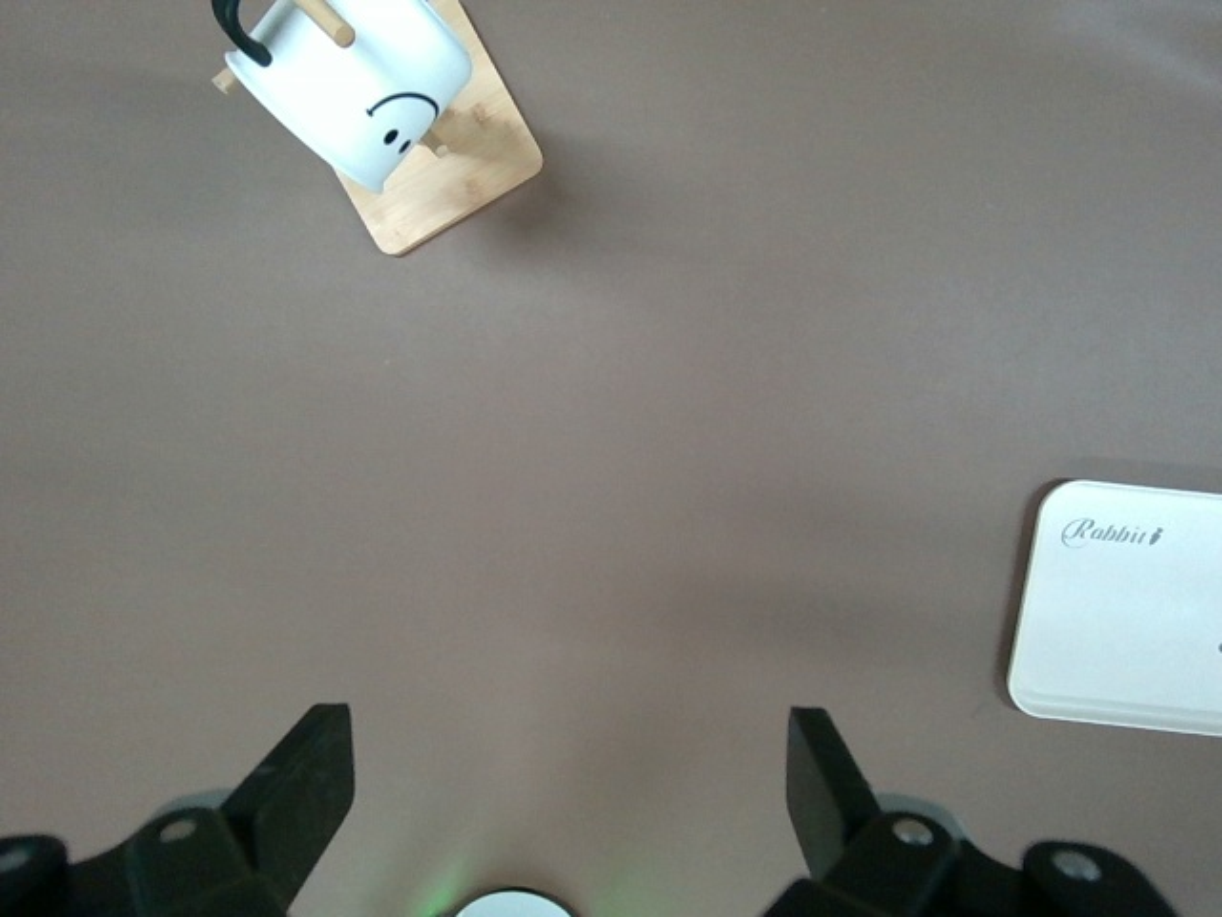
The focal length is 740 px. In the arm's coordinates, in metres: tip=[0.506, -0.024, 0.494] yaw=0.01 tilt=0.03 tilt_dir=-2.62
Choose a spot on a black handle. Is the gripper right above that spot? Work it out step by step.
Black handle: at (231, 29)
Spot straight below the gripper: (623, 477)
Gap right in the picture ≈ -0.162 m
Gap up in the picture ≈ 0.243 m
Picture right, in the arm's axes = (cos(yaw), sin(yaw)) = (cos(0.01), sin(0.01)) = (1.000, 0.010)
Picture up, in the arm's axes = (-sin(yaw), cos(yaw)) = (-0.010, 1.000)
Move = gap right × picture right + gap up × picture up = -0.162 × (1.000, 0.010) + 0.243 × (-0.010, 1.000) = (-0.164, 0.241) m
New position = tip + move = (0.506, -0.024) + (-0.164, 0.241) = (0.342, 0.217) m
Length of the move = √((-0.164)² + 0.241²) = 0.292 m
Lined up (within 0.02 m)? 0.292 ≥ 0.02, so no
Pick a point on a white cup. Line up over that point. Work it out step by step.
White cup: at (363, 100)
Spot straight below the gripper: (623, 477)
Gap right in the picture ≈ -0.115 m
Gap up in the picture ≈ 0.221 m
Picture right, in the arm's axes = (cos(yaw), sin(yaw)) = (cos(0.01), sin(0.01)) = (1.000, 0.010)
Picture up, in the arm's axes = (-sin(yaw), cos(yaw)) = (-0.010, 1.000)
Move = gap right × picture right + gap up × picture up = -0.115 × (1.000, 0.010) + 0.221 × (-0.010, 1.000) = (-0.117, 0.220) m
New position = tip + move = (0.506, -0.024) + (-0.117, 0.220) = (0.389, 0.196) m
Length of the move = √((-0.117)² + 0.220²) = 0.249 m
Lined up to begin with (within 0.02 m)? 0.249 ≥ 0.02, so no
